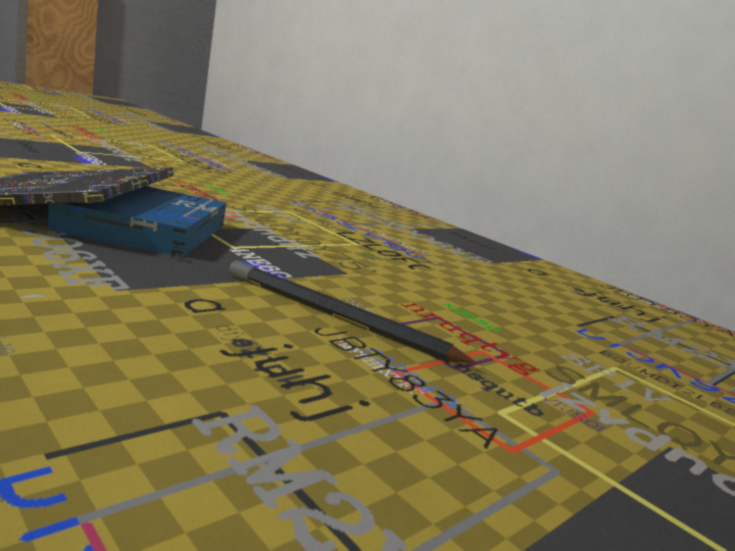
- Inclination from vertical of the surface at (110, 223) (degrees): 0°
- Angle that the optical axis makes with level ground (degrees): 17°
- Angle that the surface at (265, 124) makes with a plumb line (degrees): 0°
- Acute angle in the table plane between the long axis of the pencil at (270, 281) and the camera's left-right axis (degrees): 28°
